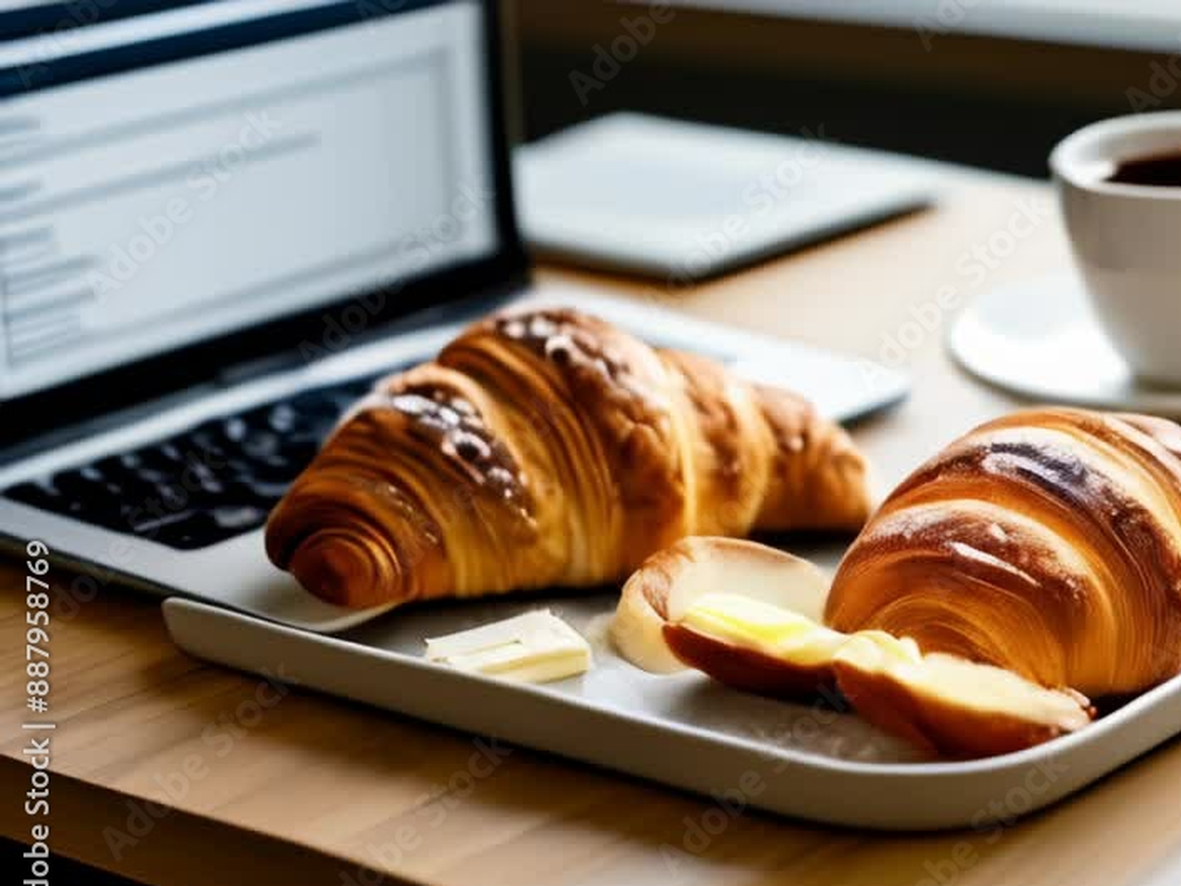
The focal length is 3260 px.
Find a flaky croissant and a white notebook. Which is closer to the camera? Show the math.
Flaky croissant: at (553, 466), depth ≈ 86.8 cm
White notebook: at (701, 193), depth ≈ 125.8 cm
Compare the depths: 86.8 < 125.8
Answer: flaky croissant
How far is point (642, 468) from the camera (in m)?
0.864
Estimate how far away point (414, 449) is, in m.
0.856
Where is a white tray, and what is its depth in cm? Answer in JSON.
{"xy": [825, 739], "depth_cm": 77.0}
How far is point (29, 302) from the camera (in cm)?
96.0
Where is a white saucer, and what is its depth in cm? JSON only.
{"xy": [1099, 377], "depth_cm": 103.1}
